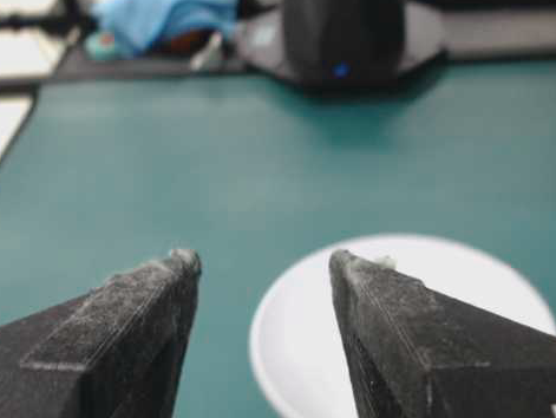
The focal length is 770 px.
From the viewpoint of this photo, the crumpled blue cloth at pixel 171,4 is 85.0 centimeters away.
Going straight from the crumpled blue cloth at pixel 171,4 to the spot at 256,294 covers 44.2 centimeters.
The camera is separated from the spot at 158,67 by 83.1 centimeters.
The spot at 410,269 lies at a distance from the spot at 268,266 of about 12.5 centimeters.
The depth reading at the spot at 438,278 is 45.3 centimeters.
